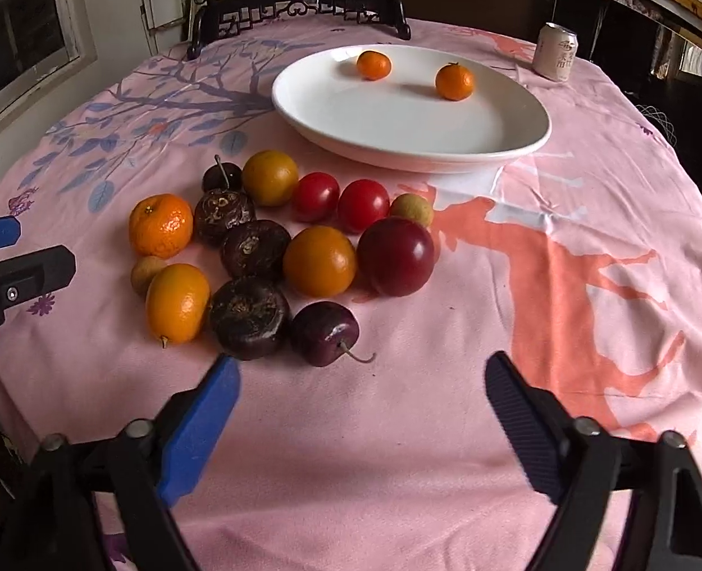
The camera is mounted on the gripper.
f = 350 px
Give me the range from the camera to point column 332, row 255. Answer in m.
0.161 meters
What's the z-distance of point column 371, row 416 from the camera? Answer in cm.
14.4 centimeters
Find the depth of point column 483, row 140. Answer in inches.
10.3 inches
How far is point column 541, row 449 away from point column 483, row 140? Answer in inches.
10.4 inches
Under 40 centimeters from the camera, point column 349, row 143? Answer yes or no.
Yes
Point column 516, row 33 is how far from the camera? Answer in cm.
85.1 centimeters
